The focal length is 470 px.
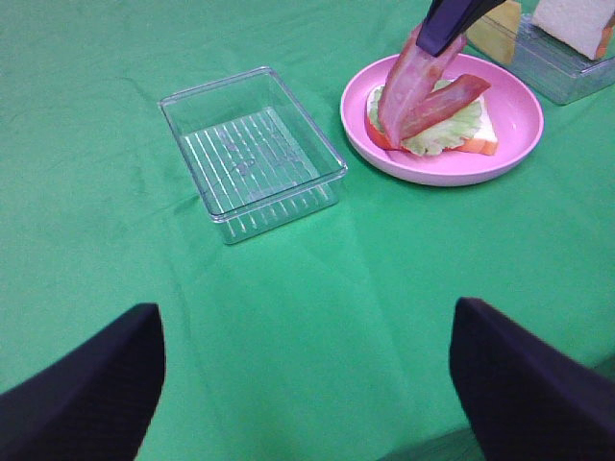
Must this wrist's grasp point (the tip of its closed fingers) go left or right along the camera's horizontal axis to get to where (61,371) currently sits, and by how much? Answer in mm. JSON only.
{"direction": "left", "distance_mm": 43}

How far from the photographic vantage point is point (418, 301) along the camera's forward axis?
0.398 metres

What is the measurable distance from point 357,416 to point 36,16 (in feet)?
2.467

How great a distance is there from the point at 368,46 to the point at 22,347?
1.732 feet

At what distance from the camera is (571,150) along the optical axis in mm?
505

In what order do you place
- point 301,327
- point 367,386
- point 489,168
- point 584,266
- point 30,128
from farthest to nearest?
1. point 30,128
2. point 489,168
3. point 584,266
4. point 301,327
5. point 367,386

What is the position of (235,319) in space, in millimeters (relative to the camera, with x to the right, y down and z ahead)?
(-58, 91, 394)

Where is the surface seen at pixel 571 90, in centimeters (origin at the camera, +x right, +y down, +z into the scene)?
(30.0, -13.4, 54.0)

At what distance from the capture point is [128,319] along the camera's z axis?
0.344ft

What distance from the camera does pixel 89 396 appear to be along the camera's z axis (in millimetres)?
82

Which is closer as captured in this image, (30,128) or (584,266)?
(584,266)

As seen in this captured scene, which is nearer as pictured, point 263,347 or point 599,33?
point 263,347

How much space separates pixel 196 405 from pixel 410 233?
0.234m

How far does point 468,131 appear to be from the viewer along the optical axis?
0.491 meters

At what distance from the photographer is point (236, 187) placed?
1.602 feet

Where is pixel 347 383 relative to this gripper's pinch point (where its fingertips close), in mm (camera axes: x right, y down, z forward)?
(31, 99, 235)

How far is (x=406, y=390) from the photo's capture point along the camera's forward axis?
1.154 feet

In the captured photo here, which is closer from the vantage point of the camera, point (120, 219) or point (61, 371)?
point (61, 371)

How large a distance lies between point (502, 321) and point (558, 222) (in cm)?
39.3

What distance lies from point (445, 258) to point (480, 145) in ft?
0.466

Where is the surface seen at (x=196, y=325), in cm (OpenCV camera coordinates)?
(-9.0, 9.5, 39.2)

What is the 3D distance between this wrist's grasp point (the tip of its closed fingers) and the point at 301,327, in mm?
274

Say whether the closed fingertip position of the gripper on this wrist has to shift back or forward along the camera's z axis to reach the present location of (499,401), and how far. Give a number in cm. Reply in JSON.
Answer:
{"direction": "back", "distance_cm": 2.4}

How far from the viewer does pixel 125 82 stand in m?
0.618

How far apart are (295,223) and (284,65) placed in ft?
0.875

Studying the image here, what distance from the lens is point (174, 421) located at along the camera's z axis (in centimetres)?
34.5

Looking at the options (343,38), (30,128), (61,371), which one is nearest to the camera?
(61,371)
